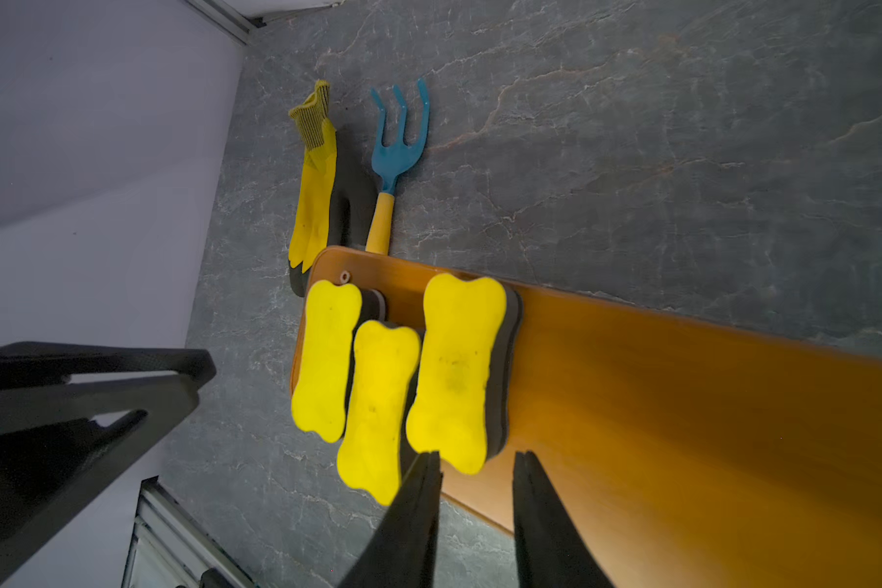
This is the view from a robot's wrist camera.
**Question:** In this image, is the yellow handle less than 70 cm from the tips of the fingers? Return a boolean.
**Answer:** true

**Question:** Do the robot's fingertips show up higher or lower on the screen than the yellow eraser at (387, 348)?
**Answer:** lower

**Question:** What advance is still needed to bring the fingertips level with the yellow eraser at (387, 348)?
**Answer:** approximately 5.7 cm

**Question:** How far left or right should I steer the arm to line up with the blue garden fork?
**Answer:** 9.1 cm to the left

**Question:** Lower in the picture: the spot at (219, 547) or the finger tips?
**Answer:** the spot at (219, 547)

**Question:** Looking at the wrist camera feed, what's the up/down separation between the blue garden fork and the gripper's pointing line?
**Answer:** 4.3 cm up

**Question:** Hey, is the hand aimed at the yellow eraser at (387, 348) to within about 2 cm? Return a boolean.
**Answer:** false

